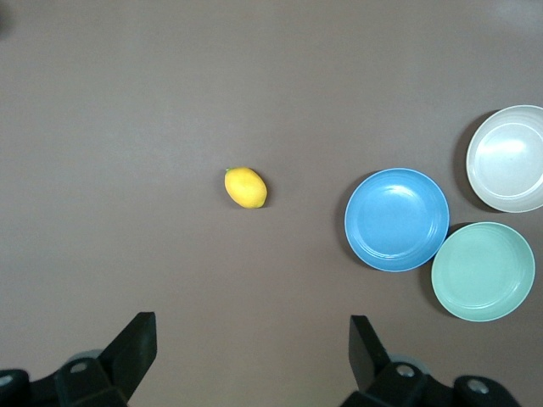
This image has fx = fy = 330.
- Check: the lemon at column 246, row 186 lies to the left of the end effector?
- Yes
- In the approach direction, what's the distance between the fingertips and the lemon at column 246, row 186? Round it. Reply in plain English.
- The forward distance from the fingertips along the gripper's pointing direction to the lemon at column 246, row 186 is 17 inches.
